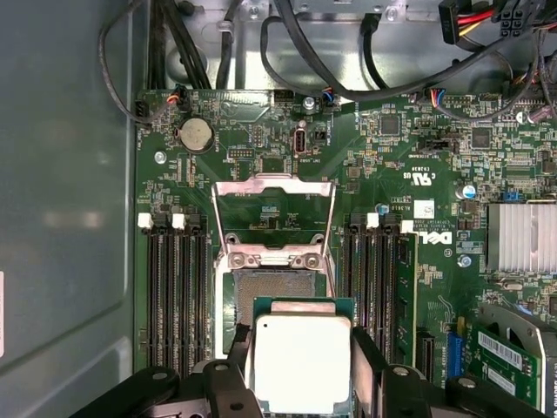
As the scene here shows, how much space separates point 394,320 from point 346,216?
0.073m

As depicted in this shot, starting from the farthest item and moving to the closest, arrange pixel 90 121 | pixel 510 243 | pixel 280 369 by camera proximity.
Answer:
1. pixel 510 243
2. pixel 90 121
3. pixel 280 369

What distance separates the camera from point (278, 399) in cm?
14.2

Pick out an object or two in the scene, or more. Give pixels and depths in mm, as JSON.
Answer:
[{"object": "cpu", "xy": [301, 360], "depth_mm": 142}, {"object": "silver heatsink", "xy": [520, 237], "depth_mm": 211}, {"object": "open socket", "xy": [271, 287], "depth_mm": 219}]

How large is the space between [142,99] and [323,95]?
0.117 metres

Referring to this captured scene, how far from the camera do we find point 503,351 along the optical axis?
0.570 feet

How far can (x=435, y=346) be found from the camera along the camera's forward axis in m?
0.224

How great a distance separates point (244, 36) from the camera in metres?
0.239

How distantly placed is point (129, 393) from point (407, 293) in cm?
15.8

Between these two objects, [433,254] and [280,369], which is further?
[433,254]

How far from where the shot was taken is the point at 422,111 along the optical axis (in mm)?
223

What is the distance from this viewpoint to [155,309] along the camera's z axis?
0.724 feet

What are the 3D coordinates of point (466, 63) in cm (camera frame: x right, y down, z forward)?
(11.4, -9.2, 20.6)

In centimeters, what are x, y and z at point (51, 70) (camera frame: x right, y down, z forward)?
(-9.7, -6.3, 14.7)

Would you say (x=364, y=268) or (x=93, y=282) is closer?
(x=93, y=282)

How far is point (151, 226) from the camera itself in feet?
0.701

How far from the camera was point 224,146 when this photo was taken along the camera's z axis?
0.738 feet

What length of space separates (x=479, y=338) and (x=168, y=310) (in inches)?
7.39
